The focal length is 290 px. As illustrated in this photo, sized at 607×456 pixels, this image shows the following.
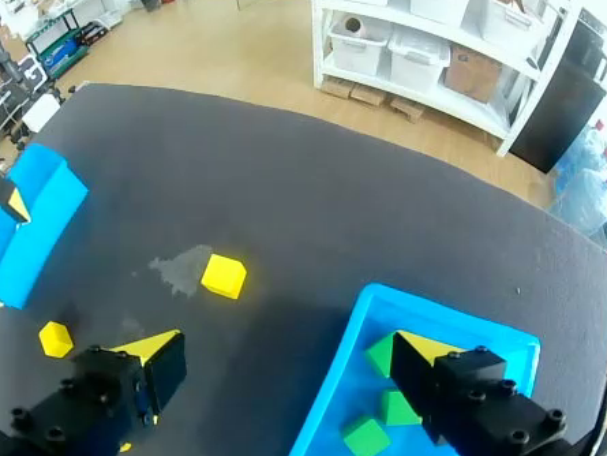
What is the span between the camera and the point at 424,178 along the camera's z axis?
0.326 m

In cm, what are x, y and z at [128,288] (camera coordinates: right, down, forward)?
(-19.5, 6.7, 27.6)

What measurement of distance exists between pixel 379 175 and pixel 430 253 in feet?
0.357

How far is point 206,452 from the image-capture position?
0.647ft

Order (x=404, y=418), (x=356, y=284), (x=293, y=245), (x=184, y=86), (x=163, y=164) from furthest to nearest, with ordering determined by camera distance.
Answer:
(x=184, y=86)
(x=163, y=164)
(x=293, y=245)
(x=356, y=284)
(x=404, y=418)

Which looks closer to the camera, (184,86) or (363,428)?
(363,428)

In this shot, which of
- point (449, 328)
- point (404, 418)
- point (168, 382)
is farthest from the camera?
point (449, 328)

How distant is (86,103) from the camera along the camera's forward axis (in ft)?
1.506

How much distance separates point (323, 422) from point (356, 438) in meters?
0.039

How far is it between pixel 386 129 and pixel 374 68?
1.059 ft

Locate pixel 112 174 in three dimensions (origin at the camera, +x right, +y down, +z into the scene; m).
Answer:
(-0.281, -0.082, 0.354)

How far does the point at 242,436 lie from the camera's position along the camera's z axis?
0.679 feet

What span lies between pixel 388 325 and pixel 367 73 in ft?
4.612

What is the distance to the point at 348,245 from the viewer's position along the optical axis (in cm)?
29.1

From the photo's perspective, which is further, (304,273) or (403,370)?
(304,273)

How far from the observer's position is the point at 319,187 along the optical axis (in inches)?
12.77

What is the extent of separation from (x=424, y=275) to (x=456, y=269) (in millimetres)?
38

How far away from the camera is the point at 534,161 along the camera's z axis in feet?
3.875

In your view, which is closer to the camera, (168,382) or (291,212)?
(168,382)

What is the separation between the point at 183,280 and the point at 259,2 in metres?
3.155

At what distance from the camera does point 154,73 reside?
173.5 centimetres

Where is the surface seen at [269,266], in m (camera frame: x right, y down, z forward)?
(-0.034, 0.039, 0.284)

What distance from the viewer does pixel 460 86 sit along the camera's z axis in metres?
1.192
